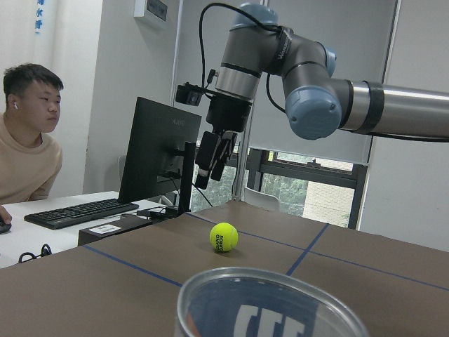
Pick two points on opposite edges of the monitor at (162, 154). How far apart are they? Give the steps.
Actual size ≈ 31.2 cm
Edge pixels: (154, 196), (171, 107)
Size in the image = √((171 - 154)² + (196 - 107)²) = 91 px
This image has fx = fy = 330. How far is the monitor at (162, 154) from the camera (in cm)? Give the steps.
Depth = focal length · actual size / size in the image = 330 · 31.2 / 91 = 113.1 cm
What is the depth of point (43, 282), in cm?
51.7
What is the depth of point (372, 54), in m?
2.253
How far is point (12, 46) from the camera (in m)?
2.202
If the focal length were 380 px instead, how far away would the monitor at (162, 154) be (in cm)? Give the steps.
Depth = focal length · actual size / size in the image = 380 · 31.2 / 91 = 130.3 cm
